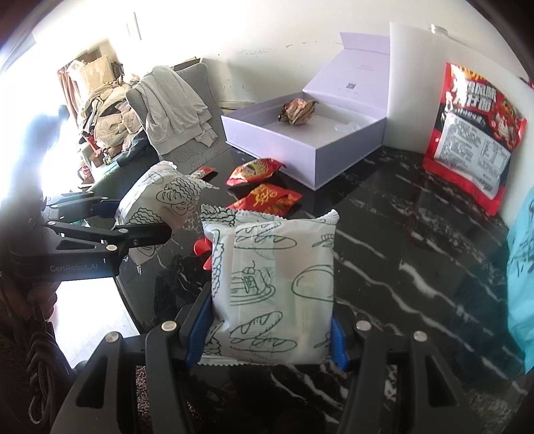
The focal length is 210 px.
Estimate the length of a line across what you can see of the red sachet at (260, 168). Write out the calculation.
Actual span ≈ 7.6 cm
Edge pixels: (226, 180), (280, 162)
Span in the image = √((280 - 226)² + (180 - 162)²) = 57 px
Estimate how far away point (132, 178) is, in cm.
77.9
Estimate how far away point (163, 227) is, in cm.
15.4
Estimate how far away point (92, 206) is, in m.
0.147
